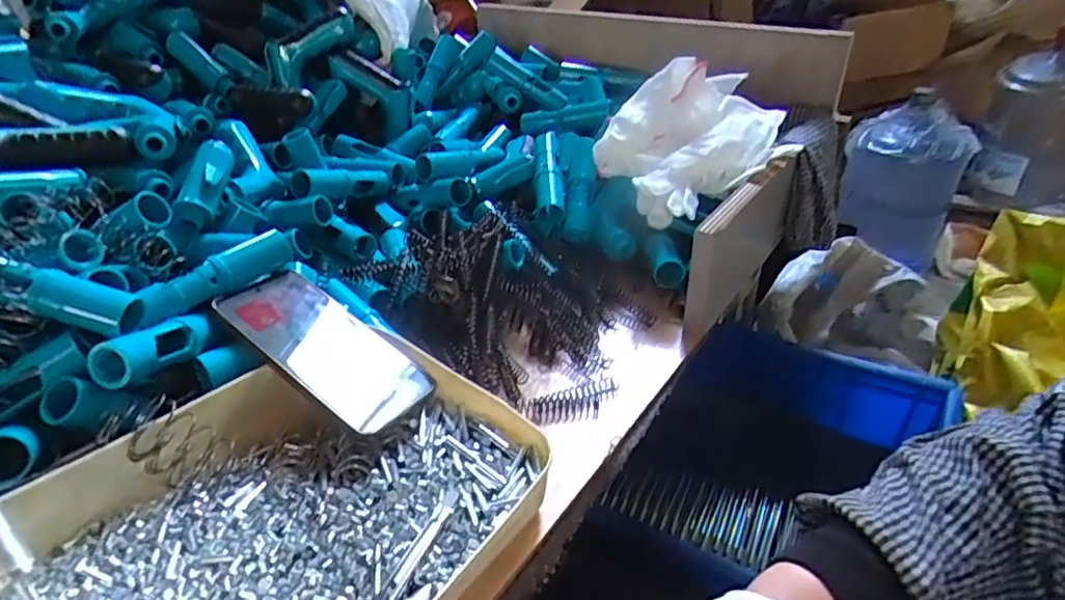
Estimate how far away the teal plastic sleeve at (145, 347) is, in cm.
41.9
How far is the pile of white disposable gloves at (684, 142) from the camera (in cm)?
68.0
